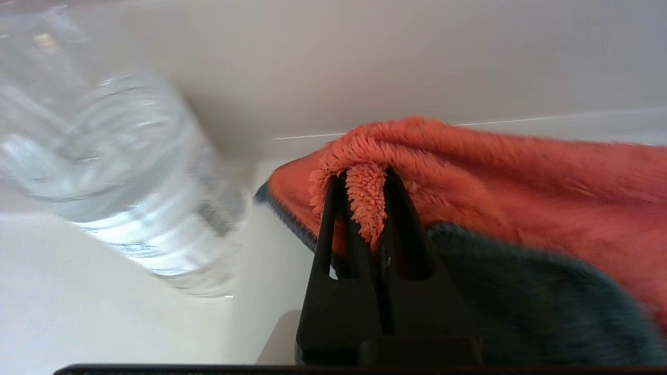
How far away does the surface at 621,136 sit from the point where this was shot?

7.9 inches

